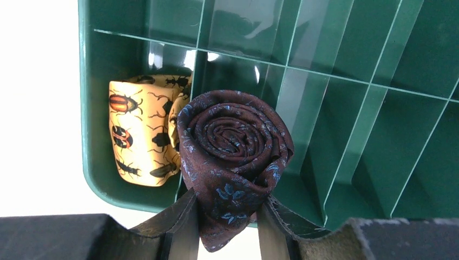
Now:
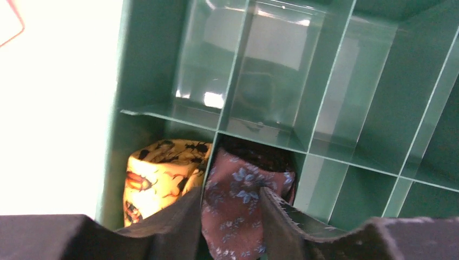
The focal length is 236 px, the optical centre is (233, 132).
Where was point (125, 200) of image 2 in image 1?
[112, 126]
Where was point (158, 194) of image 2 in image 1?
[145, 114]
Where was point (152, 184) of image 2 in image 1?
[137, 104]
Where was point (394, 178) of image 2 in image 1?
[365, 87]
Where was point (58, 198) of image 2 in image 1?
[37, 148]
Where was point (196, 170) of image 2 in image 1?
[181, 93]
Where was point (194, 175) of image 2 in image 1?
[179, 98]
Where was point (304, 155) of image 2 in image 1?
[282, 69]
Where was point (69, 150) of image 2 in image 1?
[41, 96]
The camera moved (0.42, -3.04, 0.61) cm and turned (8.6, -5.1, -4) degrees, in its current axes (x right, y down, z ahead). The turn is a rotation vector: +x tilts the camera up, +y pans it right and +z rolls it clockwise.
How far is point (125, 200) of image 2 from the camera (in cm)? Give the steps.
In image 1: (112, 126)
Lens distortion: small
Corrected for the turn = (112, 126) rotated by (-8.6, 5.1, 4) degrees = (136, 154)
Parallax in y = 154 − 200 = -46 px
Pixels from centre = 154 − 132 = 22 px
Depth = (focal length × move down − pixels from centre × move ahead) ÷ parallax = (236 × (-3.04) − 22 × 0.61) ÷ (-46) = (-717.44 − 13.42) ÷ (-46) = -730.86 ÷ (-46) = 15.9 cm
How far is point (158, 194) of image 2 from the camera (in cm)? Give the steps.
In image 1: (145, 114)
Lens distortion: small
Corrected for the turn = (145, 114) rotated by (-8.6, 5.1, 4) degrees = (169, 144)
Parallax in y = 144 − 194 = -50 px
Pixels from centre = 144 − 132 = 12 px
Depth = (focal length × move down − pixels from centre × move ahead) ÷ parallax = (236 × (-3.04) − 12 × 0.61) ÷ (-50) = (-717.44 − 7.32) ÷ (-50) = -724.76 ÷ (-50) = 14.5 cm
